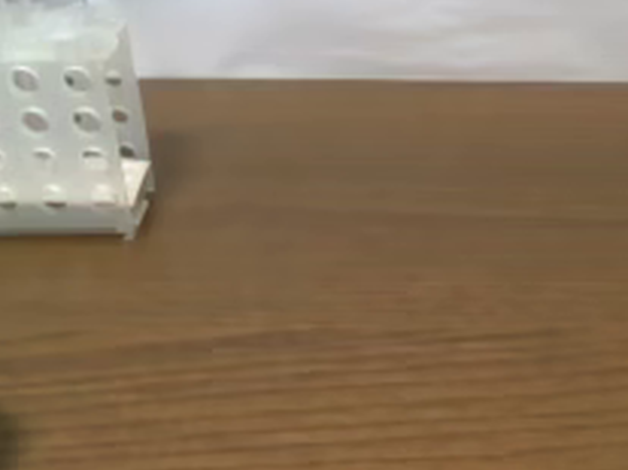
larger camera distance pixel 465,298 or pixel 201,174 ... pixel 201,174
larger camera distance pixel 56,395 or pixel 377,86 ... pixel 377,86
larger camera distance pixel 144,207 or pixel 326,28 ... pixel 326,28
